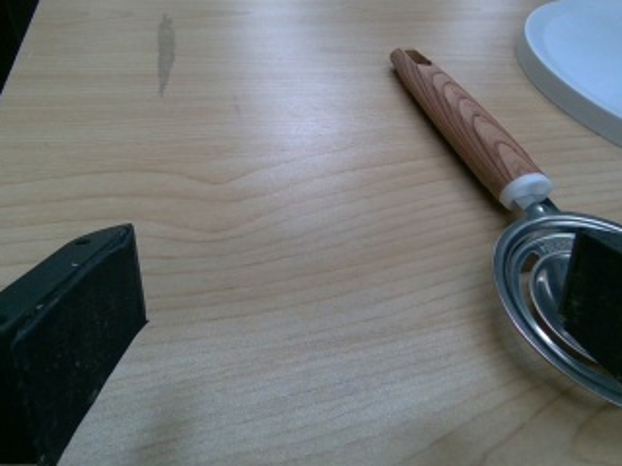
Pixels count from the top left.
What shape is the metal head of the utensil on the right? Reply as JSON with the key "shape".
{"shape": "round"}
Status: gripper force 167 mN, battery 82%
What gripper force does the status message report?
167 mN
Could you estimate how far the point at 580,175 is from the camera in m?
About 0.191 meters.
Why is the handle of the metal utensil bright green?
It isn't green; it's brown with a wood-grain look.
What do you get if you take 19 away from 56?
Taking 19 away from 56 leaves 37.
Range to the wooden handle at 469,121 in m?
The wooden handle at 469,121 sits about 0.177 meters away.
What's the distance to the point at 218,259 from the camera position in m?
It's about 0.142 meters away.
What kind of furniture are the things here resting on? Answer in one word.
Table
